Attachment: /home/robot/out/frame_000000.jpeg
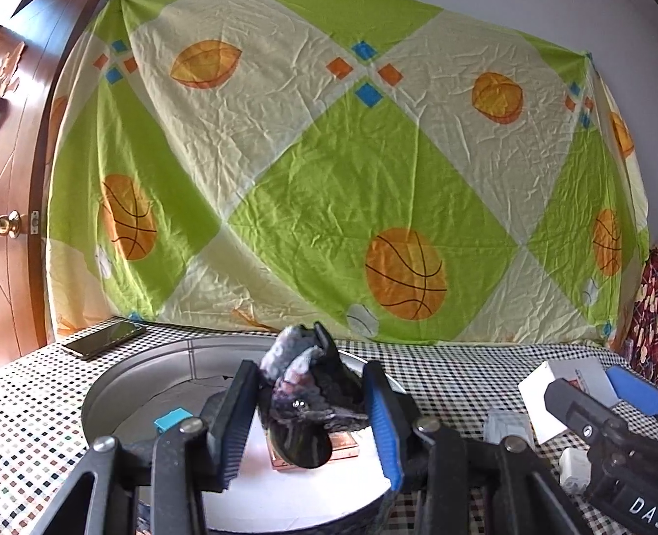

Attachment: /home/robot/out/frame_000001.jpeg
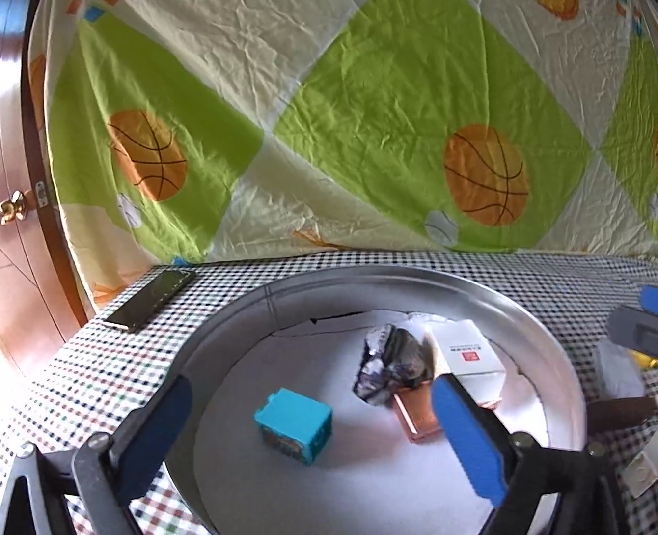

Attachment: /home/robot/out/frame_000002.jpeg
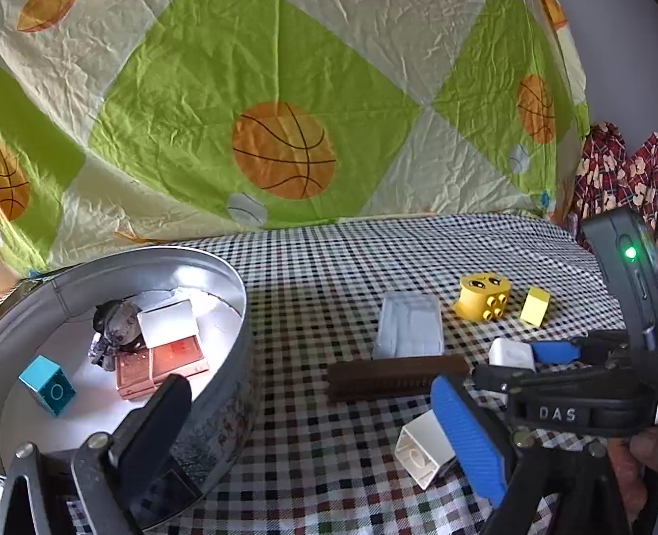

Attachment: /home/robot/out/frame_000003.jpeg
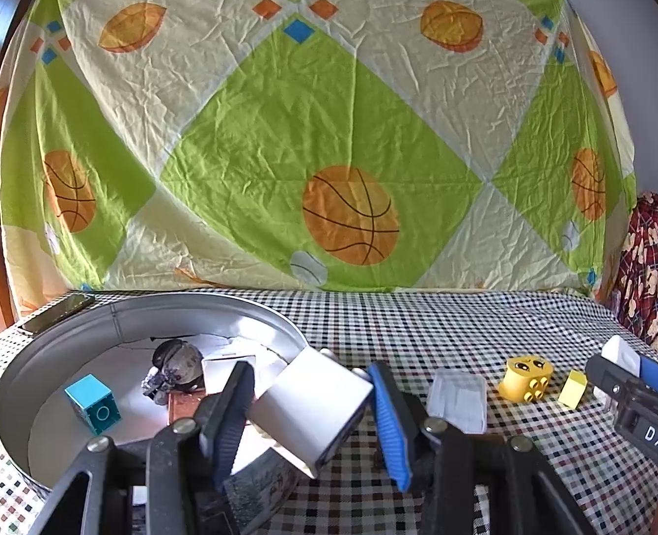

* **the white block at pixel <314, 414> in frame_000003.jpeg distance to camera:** 3.7 inches
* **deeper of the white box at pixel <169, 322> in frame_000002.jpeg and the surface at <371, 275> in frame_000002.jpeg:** the surface at <371, 275> in frame_000002.jpeg
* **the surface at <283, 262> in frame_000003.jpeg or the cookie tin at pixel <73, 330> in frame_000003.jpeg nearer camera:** the cookie tin at pixel <73, 330> in frame_000003.jpeg
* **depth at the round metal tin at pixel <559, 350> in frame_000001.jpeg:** 6.1 inches
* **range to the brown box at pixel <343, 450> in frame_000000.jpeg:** 8.5 inches
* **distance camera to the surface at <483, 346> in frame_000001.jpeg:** 7.4 inches
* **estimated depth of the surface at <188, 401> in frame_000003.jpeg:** 7.9 inches
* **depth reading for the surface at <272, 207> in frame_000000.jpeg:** 18.7 inches
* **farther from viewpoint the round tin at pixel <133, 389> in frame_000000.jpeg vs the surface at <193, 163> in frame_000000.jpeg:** the surface at <193, 163> in frame_000000.jpeg
